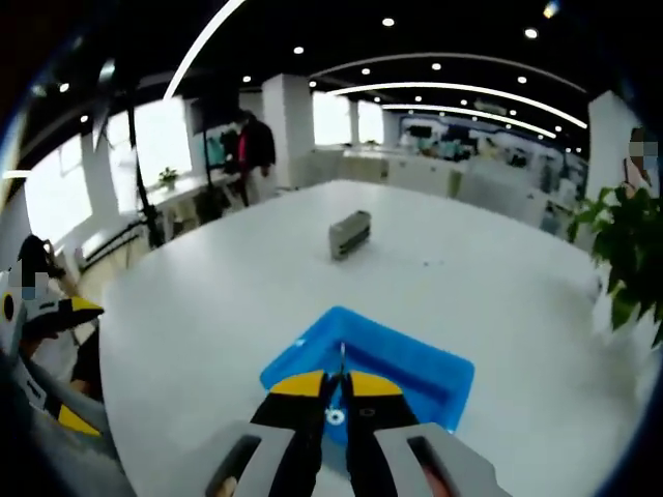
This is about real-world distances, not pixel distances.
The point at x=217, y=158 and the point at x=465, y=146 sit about 4897 millimetres from each other.
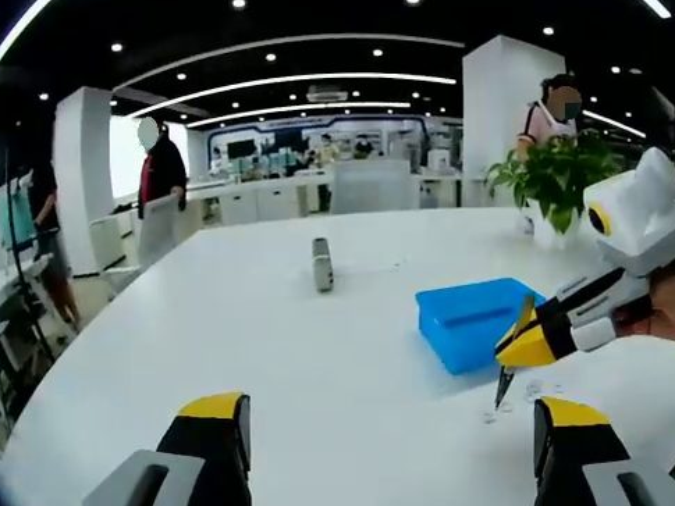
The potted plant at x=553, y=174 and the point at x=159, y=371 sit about 858 millimetres from each other.
